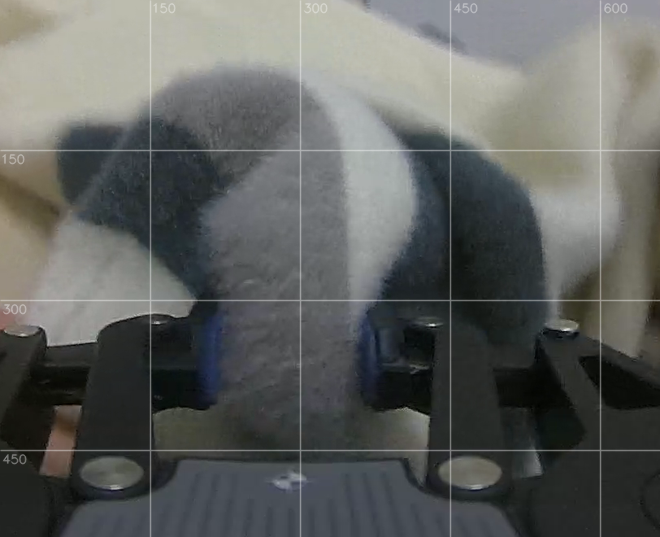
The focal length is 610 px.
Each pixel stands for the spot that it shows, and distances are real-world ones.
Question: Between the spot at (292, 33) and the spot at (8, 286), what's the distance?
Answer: ~209 mm

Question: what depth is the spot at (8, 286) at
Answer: ~227 mm

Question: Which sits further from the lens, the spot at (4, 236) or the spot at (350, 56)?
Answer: The spot at (350, 56)

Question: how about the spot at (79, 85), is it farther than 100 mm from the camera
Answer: Yes

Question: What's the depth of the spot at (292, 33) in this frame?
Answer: ~328 mm

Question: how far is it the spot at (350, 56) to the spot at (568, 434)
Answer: ~292 mm

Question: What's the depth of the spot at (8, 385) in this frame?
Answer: ~78 mm

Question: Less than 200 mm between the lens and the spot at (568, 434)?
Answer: Yes

